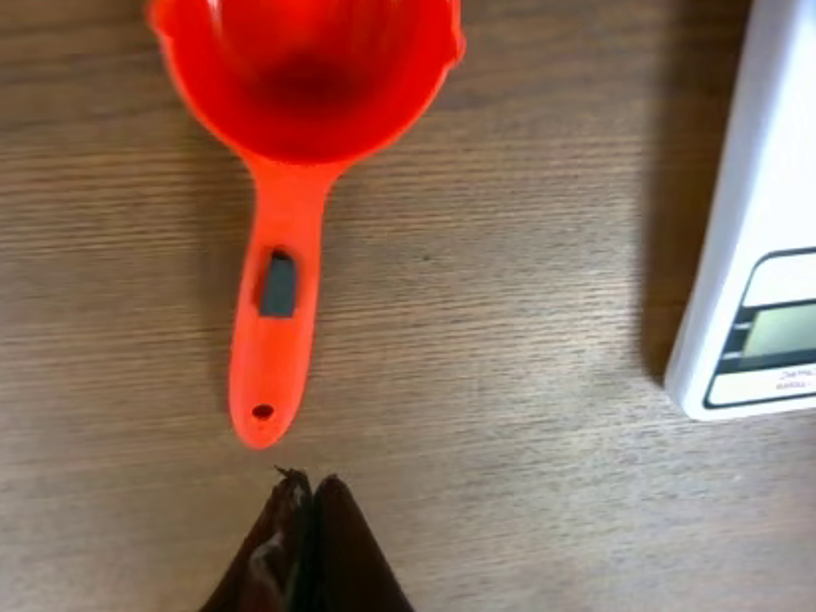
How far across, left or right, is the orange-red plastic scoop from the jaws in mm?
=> left: 4
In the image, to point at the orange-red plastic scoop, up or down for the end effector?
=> up
